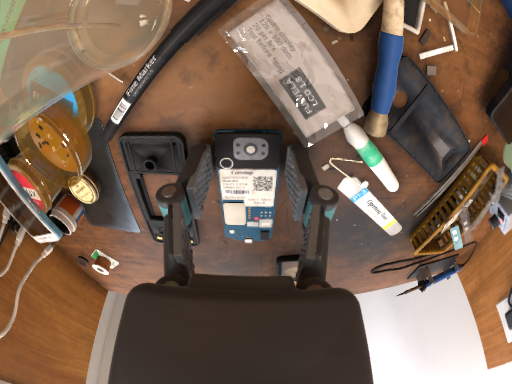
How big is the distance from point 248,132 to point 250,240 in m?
0.109

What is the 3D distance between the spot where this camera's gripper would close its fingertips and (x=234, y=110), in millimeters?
38

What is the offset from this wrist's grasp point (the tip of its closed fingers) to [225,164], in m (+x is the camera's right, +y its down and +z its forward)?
(-0.016, -0.005, 0.008)

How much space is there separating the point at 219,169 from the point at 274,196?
4.7 centimetres

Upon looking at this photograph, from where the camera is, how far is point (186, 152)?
5.42 inches

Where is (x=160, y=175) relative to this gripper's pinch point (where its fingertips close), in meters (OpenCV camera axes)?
(-0.068, 0.001, 0.020)

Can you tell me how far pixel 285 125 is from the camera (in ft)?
0.425

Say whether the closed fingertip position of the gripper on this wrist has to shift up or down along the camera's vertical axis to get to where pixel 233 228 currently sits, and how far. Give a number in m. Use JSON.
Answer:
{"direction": "down", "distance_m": 0.046}

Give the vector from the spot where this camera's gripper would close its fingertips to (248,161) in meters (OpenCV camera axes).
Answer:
(0.000, -0.007, 0.006)

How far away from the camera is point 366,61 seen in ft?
0.324

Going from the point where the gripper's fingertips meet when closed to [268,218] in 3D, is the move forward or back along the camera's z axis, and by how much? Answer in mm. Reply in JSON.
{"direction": "forward", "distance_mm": 48}

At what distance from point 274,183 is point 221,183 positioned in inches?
1.51

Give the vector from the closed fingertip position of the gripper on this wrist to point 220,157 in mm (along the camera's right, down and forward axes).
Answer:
(-18, -9, 4)

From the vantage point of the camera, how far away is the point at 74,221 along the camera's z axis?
162mm

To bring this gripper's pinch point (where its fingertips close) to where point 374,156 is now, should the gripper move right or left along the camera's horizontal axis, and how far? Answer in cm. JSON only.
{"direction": "right", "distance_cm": 8.6}

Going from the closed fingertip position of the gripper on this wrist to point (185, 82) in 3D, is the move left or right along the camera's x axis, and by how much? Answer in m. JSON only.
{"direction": "left", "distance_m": 0.036}

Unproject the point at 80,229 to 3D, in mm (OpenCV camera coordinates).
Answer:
(-221, 47, 209)

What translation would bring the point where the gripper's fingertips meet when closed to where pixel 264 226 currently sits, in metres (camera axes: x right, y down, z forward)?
(0.012, 0.043, 0.053)

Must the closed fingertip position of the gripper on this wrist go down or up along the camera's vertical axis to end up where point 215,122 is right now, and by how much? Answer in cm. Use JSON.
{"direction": "up", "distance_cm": 3.0}

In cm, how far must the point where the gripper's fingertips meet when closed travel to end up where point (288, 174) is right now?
2.6
